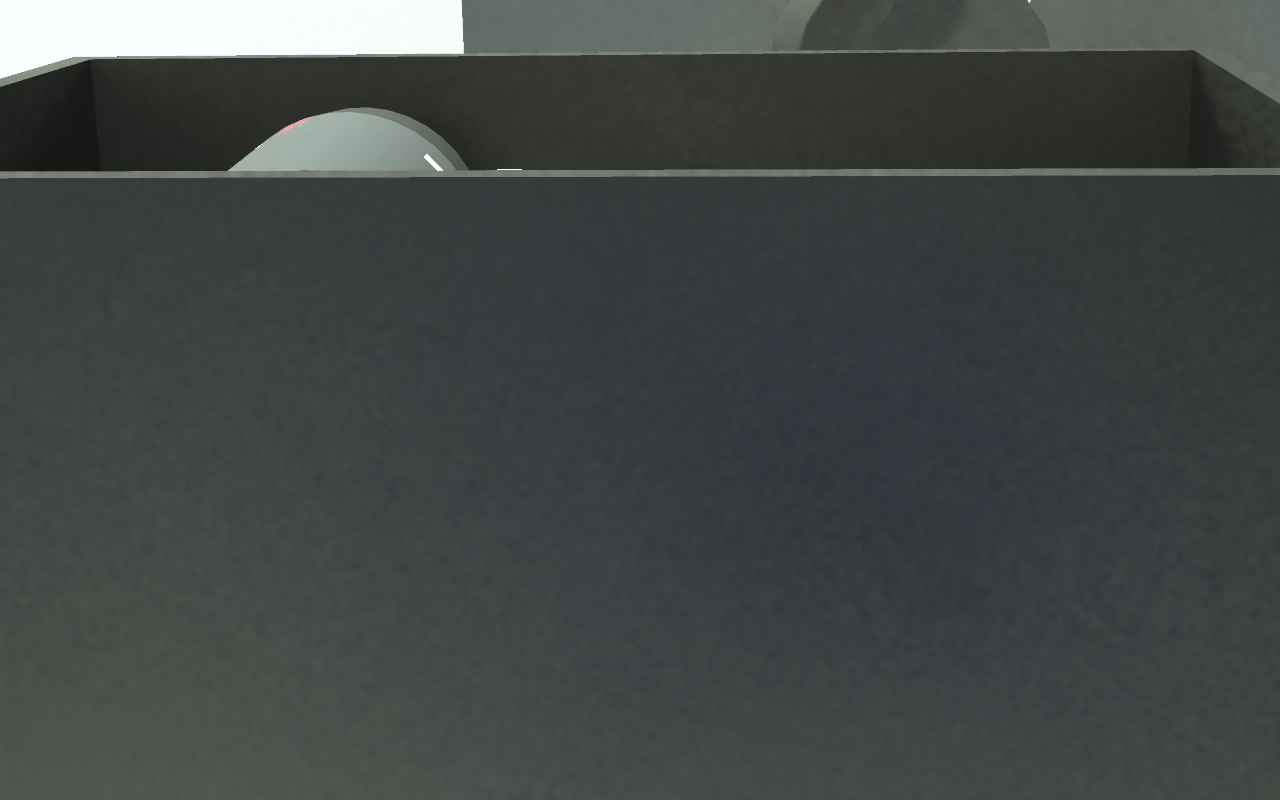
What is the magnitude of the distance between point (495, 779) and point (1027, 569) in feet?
0.338

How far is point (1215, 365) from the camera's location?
0.338 metres

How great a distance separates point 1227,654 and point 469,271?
14.6cm

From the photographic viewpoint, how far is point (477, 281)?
1.134 feet

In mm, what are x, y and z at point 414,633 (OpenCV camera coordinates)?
(-40, 42, 364)

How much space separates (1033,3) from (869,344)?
0.770 metres

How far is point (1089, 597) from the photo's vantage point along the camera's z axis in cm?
35.0

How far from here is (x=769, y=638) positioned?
35.8cm

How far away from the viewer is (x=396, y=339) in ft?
1.147

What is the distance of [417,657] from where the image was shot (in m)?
0.365

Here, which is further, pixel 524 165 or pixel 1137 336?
pixel 524 165

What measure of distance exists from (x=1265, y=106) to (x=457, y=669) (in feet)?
0.674

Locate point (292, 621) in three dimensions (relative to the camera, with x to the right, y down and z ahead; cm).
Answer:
(-6.2, 4.0, 36.6)

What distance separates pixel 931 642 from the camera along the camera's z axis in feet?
1.166

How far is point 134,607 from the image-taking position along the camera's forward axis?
368mm

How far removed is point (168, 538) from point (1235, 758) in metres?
0.192

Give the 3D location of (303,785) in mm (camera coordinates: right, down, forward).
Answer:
(-62, 71, 374)

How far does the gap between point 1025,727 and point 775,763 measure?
45mm

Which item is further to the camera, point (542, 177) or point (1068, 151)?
point (1068, 151)

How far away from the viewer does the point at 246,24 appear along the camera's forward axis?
272.6 cm
